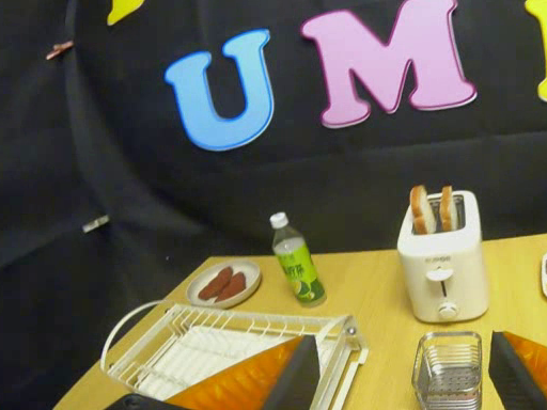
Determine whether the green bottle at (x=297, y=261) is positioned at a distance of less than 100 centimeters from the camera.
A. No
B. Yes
B. Yes
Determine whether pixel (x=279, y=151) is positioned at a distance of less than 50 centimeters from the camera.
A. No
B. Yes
A. No
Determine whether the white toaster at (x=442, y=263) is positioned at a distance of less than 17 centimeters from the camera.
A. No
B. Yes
A. No
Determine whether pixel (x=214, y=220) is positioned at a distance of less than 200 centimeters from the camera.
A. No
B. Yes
B. Yes
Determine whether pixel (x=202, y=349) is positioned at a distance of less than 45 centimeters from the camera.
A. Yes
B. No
B. No
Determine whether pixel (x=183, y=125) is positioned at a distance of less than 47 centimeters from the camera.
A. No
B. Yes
A. No
